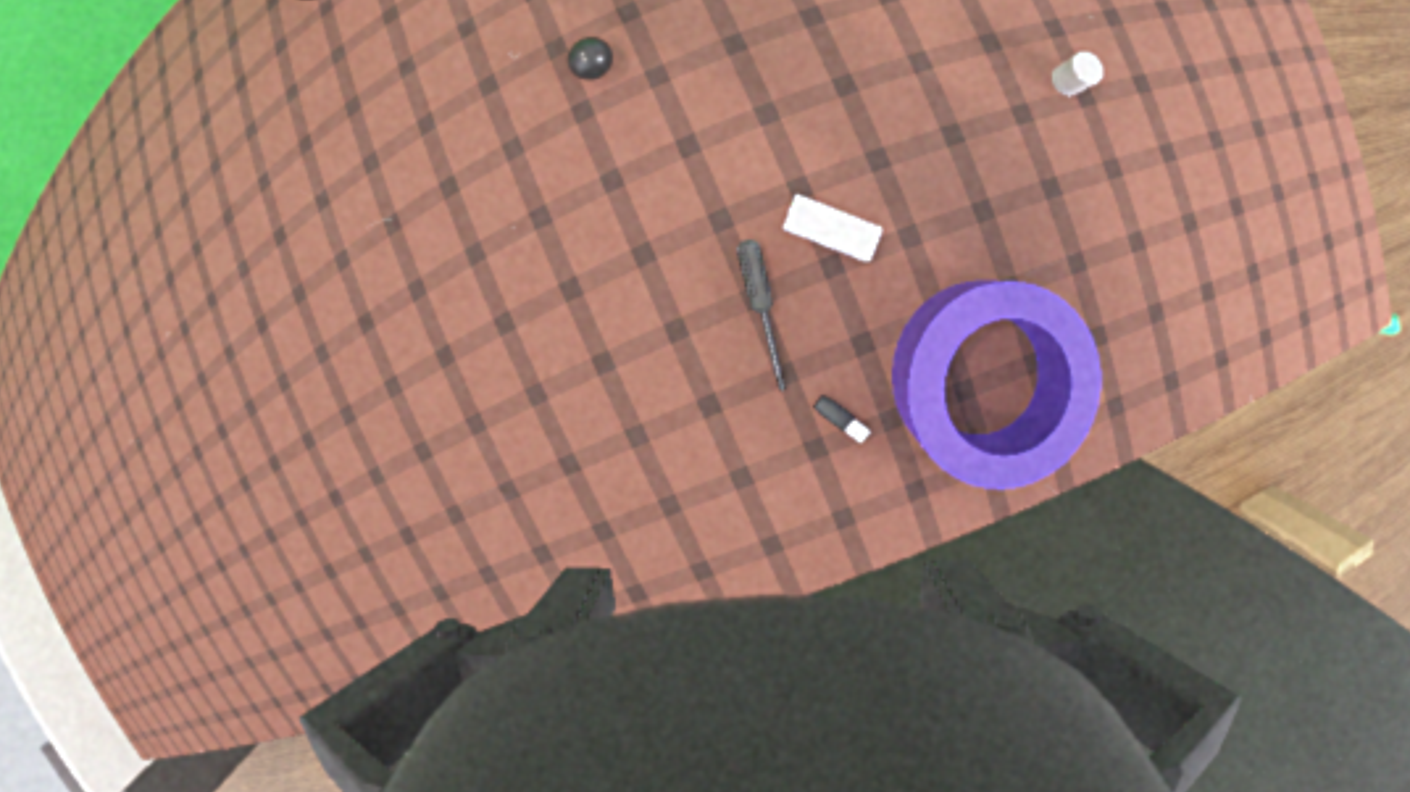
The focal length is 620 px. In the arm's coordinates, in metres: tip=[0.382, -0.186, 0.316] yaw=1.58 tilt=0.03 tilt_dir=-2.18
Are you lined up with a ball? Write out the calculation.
Ball: at (590, 59)
Where the gripper would land: (772, 378)
Offset right in the picture: about -0.096 m
Offset up in the picture: about 0.192 m
Picture right, in the arm's axes = (cos(yaw), sin(yaw)) = (cos(1.58), sin(1.58)) = (-0.009, 1.000)
Picture up, in the arm's axes = (-sin(yaw), cos(yaw)) = (-1.000, -0.009)
Move = offset right * picture right + offset up * picture up = -0.096 * (-0.009, 1.000) + 0.192 * (-1.000, -0.009) = (-0.191, -0.098) m
Goal = tip + move = (0.382, -0.186) + (-0.191, -0.098) = (0.191, -0.284) m
Distance to move = sqrt((-0.191)^2 + (-0.098)^2) = 0.215 m
Lined up (within 0.02 m)? 0.215 >= 0.02, so no
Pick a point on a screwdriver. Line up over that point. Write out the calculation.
Screwdriver: at (758, 296)
Where the gripper would land: (772, 378)
Offset right in the picture: about -0.007 m
Offset up in the picture: about 0.049 m
Picture right, in the arm's axes = (cos(yaw), sin(yaw)) = (cos(1.58), sin(1.58)) = (-0.009, 1.000)
Picture up, in the arm's axes = (-sin(yaw), cos(yaw)) = (-1.000, -0.009)
Move = offset right * picture right + offset up * picture up = -0.007 * (-0.009, 1.000) + 0.049 * (-1.000, -0.009) = (-0.049, -0.007) m
Goal = tip + move = (0.382, -0.186) + (-0.049, -0.007) = (0.333, -0.193) m
Distance to move = sqrt((-0.049)^2 + (-0.007)^2) = 0.049 m
Lined up already (within 0.02 m)? 0.049 >= 0.02, so no
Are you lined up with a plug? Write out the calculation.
Plug: at (840, 417)
Where the gripper would land: (772, 378)
Offset right in the picture: about 0.040 m
Offset up in the picture: about -0.022 m
Picture right, in the arm's axes = (cos(yaw), sin(yaw)) = (cos(1.58), sin(1.58)) = (-0.009, 1.000)
Picture up, in the arm's axes = (-sin(yaw), cos(yaw)) = (-1.000, -0.009)
Move = offset right * picture right + offset up * picture up = 0.040 * (-0.009, 1.000) + (-0.022) * (-1.000, -0.009) = (0.022, 0.040) m
Goal = tip + move = (0.382, -0.186) + (0.022, 0.040) = (0.404, -0.146) m
Distance to move = sqrt(0.022^2 + 0.040^2) = 0.046 m
Lined up (within 0.02 m)? 0.046 >= 0.02, so no
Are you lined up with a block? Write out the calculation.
Block: at (832, 227)
Where the gripper would land: (772, 378)
Offset right in the picture: about 0.036 m
Offset up in the picture: about 0.087 m
Picture right, in the arm's axes = (cos(yaw), sin(yaw)) = (cos(1.58), sin(1.58)) = (-0.009, 1.000)
Picture up, in the arm's axes = (-sin(yaw), cos(yaw)) = (-1.000, -0.009)
Move = offset right * picture right + offset up * picture up = 0.036 * (-0.009, 1.000) + 0.087 * (-1.000, -0.009) = (-0.087, 0.035) m
Goal = tip + move = (0.382, -0.186) + (-0.087, 0.035) = (0.295, -0.151) m
Distance to move = sqrt((-0.087)^2 + 0.035^2) = 0.094 m
Lined up (within 0.02 m)? 0.094 >= 0.02, so no
